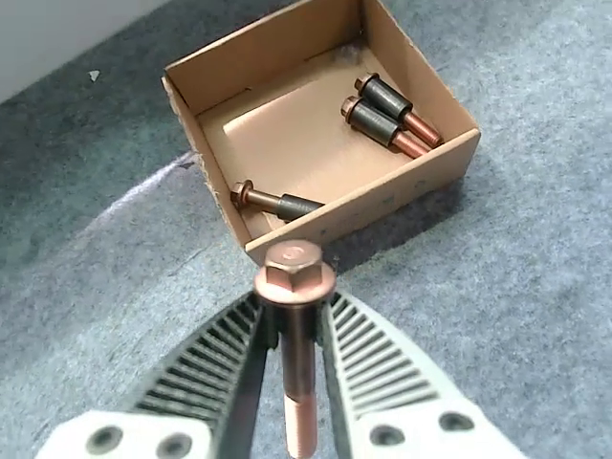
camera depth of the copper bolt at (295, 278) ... 0.116 m
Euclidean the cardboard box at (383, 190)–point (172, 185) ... 0.165 m
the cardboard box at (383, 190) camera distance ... 0.253 m
